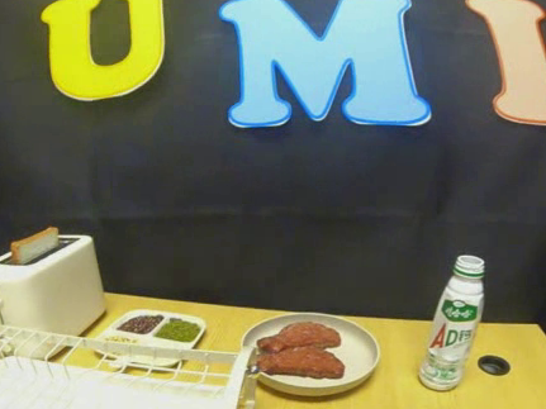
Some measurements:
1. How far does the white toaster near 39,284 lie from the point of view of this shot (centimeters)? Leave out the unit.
52.6
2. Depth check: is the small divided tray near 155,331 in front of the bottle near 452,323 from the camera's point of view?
nope
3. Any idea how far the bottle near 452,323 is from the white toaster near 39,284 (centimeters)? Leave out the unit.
57.3
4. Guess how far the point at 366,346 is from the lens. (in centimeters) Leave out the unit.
58.1
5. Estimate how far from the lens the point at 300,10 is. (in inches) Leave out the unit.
27.5
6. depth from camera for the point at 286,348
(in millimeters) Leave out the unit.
574
